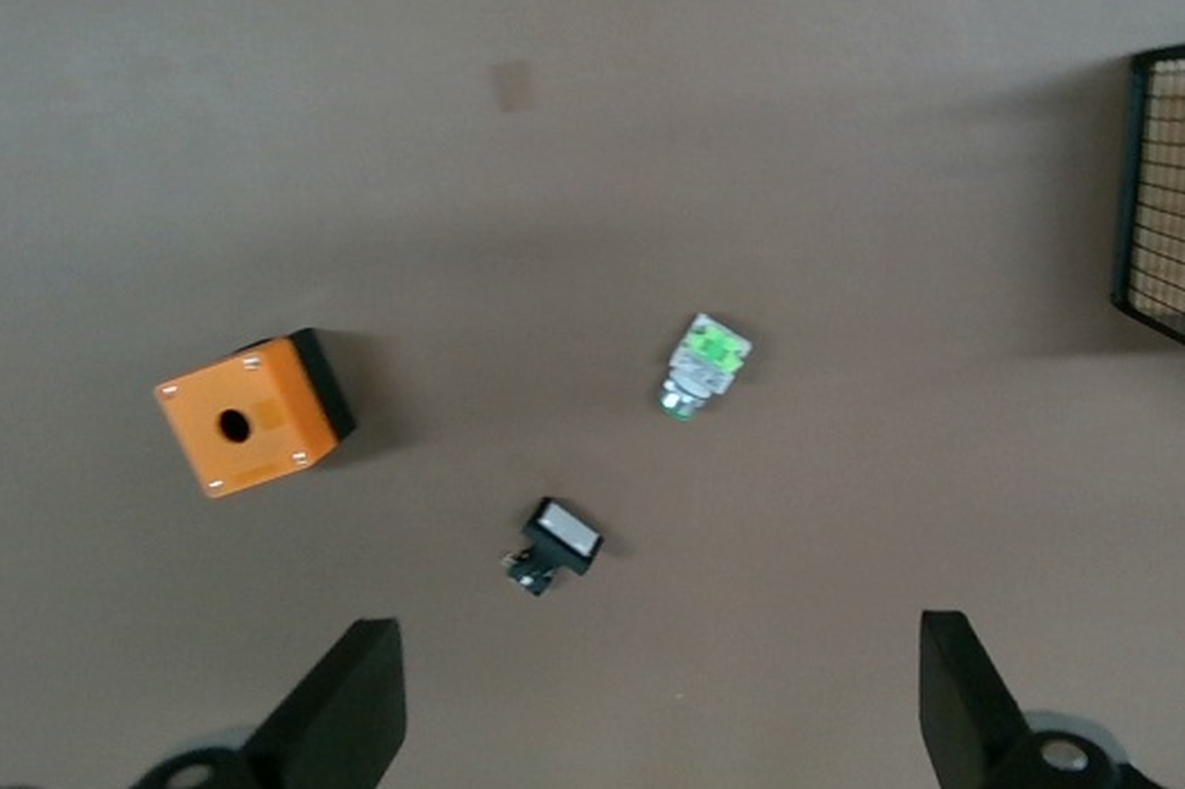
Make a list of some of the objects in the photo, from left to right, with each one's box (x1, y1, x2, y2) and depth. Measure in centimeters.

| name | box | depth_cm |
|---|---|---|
| orange box | [156, 328, 355, 497] | 51.8 |
| green and grey connector | [658, 314, 753, 420] | 54.2 |

